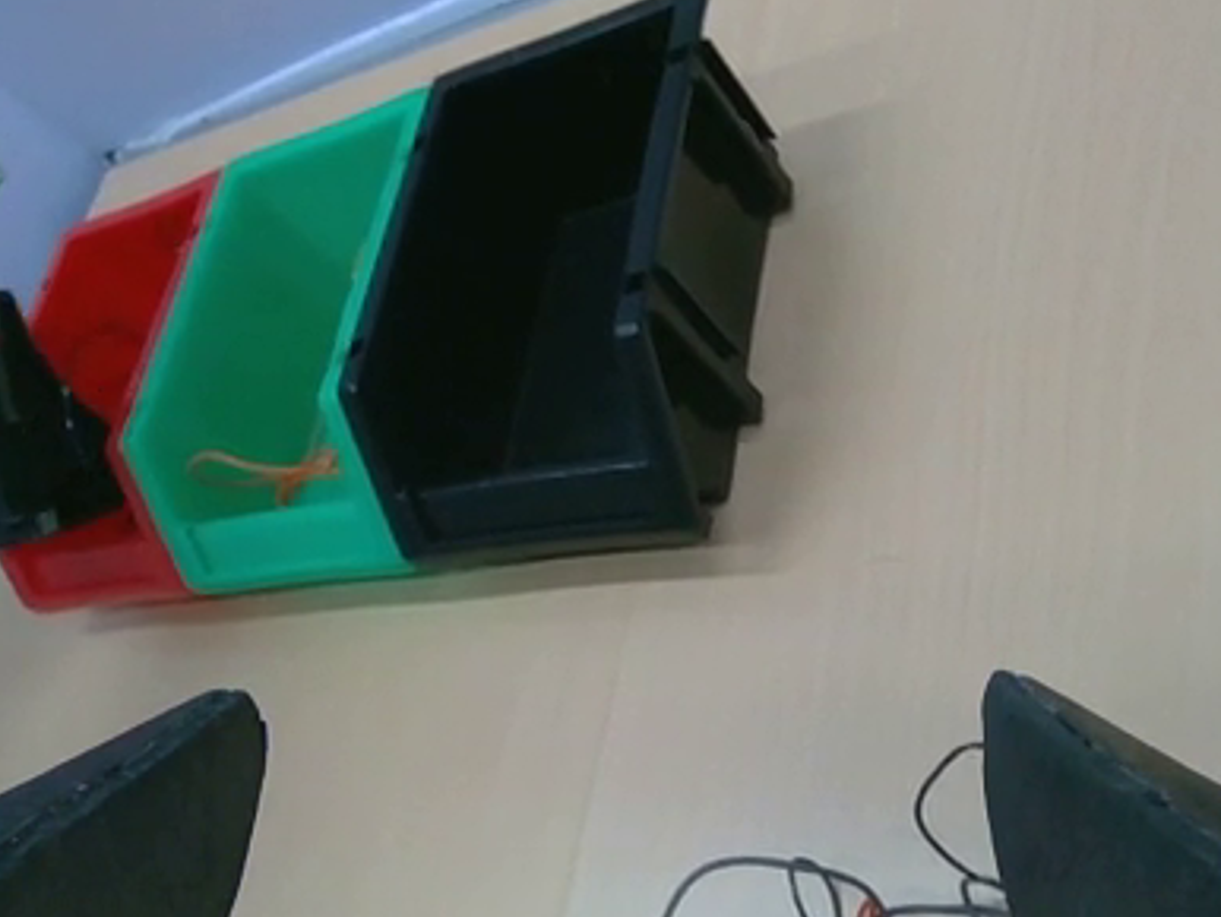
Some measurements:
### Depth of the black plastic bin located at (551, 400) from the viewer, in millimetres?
The camera is 471 mm from the black plastic bin located at (551, 400).

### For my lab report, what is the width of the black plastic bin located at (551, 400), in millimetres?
Just about 130 mm.

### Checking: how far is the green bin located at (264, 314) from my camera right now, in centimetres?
Roughly 53.2 cm.

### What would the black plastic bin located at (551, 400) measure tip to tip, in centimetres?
It's about 18.4 cm long.

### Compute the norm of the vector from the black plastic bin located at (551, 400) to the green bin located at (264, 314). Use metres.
0.149 m

